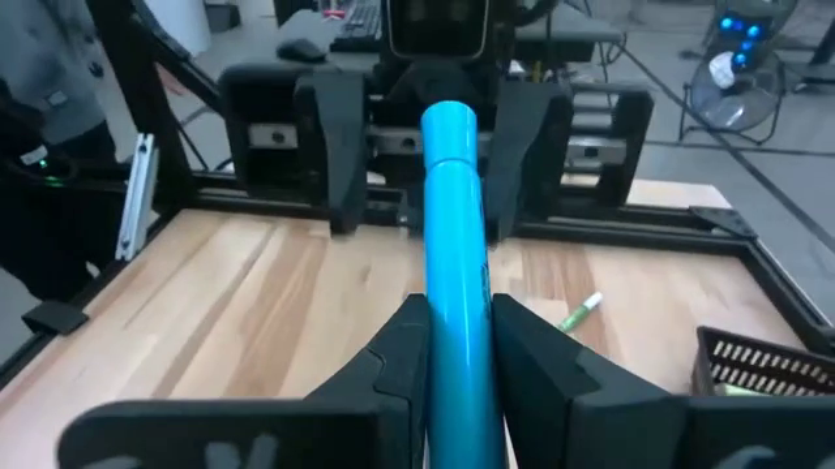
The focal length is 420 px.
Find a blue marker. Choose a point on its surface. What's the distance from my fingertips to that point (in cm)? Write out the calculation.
Where the fingertips would meet: pixel (459, 308), depth ≈ 10.9 cm
Blue marker: pixel (465, 414), depth ≈ 8.4 cm
Ahead = object depth − fingertip depth = 8.4 − 10.9 = -2.5 cm
Right of the fingertips ≈ -0.1 cm
Down from the fingertips ≈ 1.7 cm
Straight-line distance = √(ahead² + right² + down²) = √((-2.5)² + (-0.1)² + 1.7²) = 3.0 cm
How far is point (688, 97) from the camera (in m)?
2.90
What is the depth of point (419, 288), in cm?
46.2
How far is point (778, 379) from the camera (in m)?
0.35
